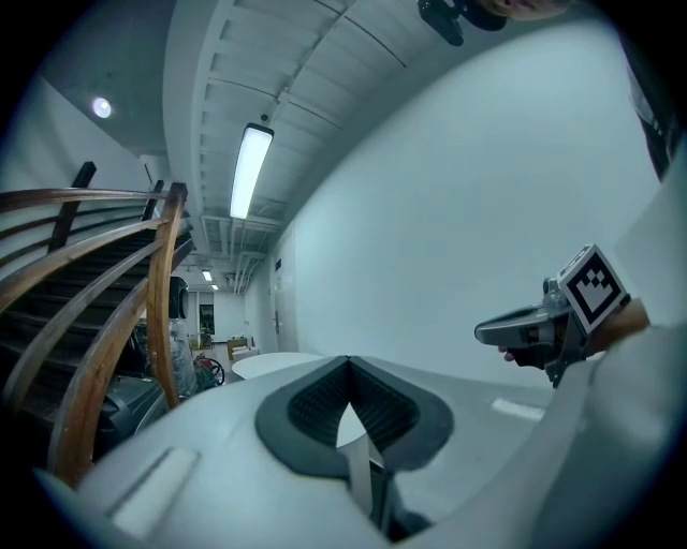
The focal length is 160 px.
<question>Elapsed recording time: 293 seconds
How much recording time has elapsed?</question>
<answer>The elapsed recording time is 293 seconds.</answer>
<question>Give an estimate of the distance between the table at pixel (274,366) and pixel (393,242).</question>
<answer>3.4ft</answer>
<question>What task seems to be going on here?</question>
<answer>Someone seems to be working with hand-held grippers over a white surface, but the exact task isn't clear.</answer>
<question>Which is closer to where the photo was taken from, pixel (261,279) or pixel (393,242)?</question>
<answer>pixel (393,242)</answer>
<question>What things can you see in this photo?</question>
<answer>I can see a staircase with a wooden railing, ceiling lights, a pale wall, a door, a white surface, dark gripper jaws, and a hand-held device with a black and white marker.</answer>
<question>please estimate depth for the table at pixel (274,366)</question>
<answer>3.0ft</answer>
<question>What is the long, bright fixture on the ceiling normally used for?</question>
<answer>It is normally used to light up the room.</answer>
